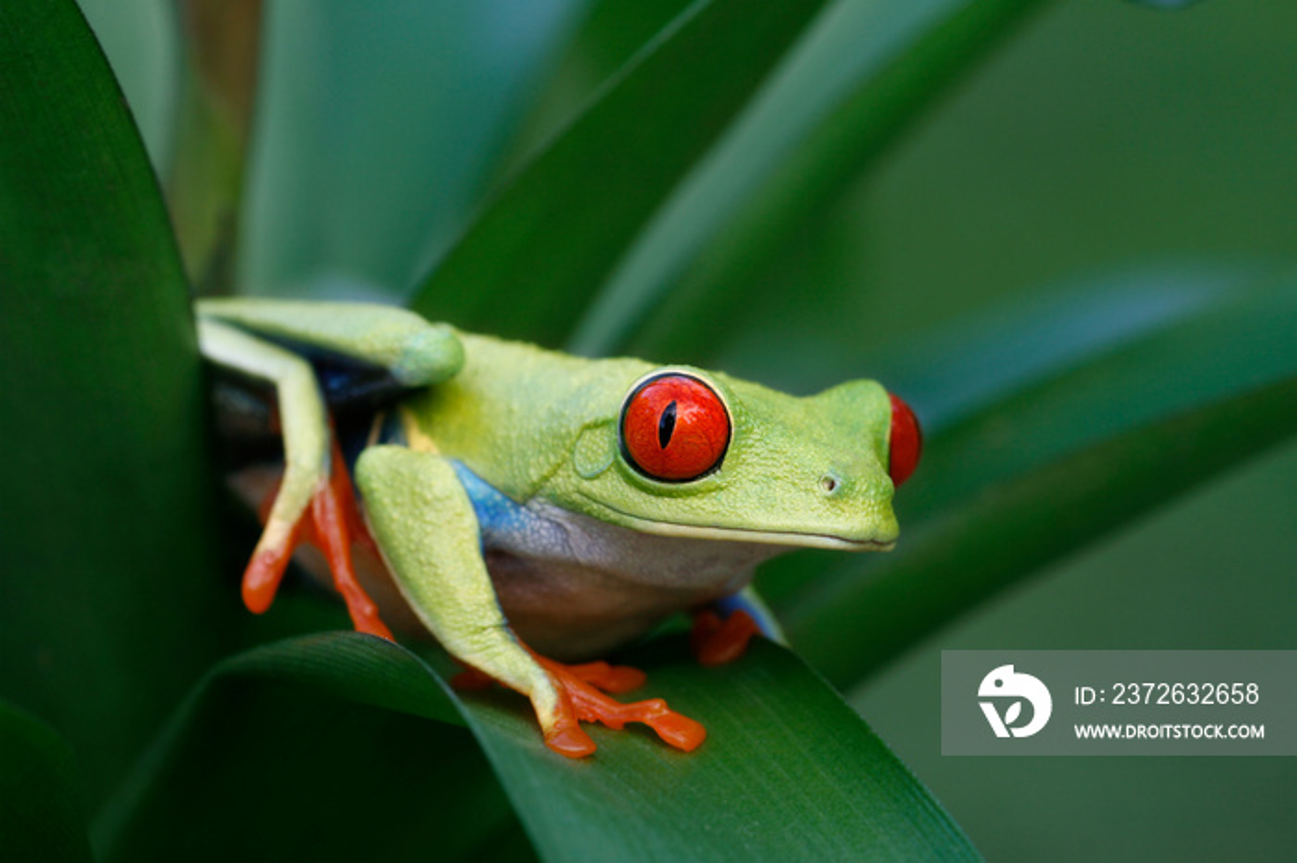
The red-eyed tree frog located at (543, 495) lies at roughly 0.114 metres from the camera.
